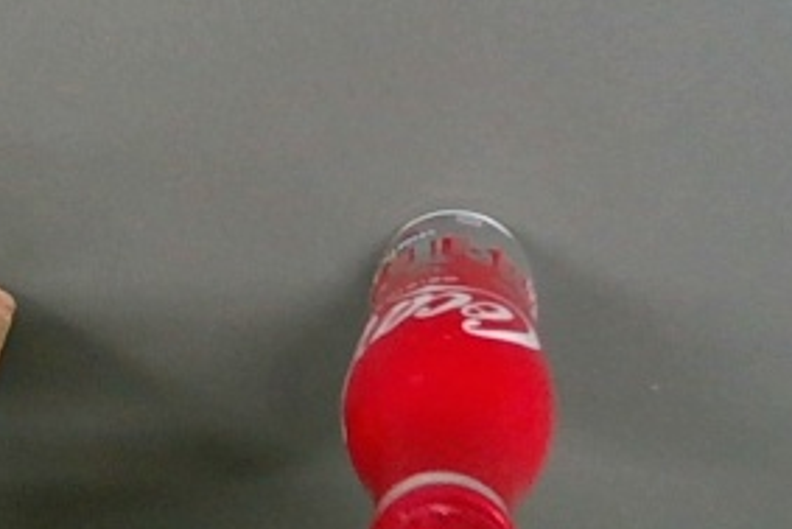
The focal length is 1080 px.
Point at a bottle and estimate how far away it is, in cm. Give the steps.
Position in the image: (449, 415)
Opposite edges: (345, 433), (552, 433)
Apparent span = 552 - 345 = 207 px
Actual span ≈ 4.8 cm
Depth = focal length · actual span / apparent span = 1080 · 4.8 / 207 = 25.0 cm
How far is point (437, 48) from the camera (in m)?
0.343
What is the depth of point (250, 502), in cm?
39.0
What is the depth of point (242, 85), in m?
0.348
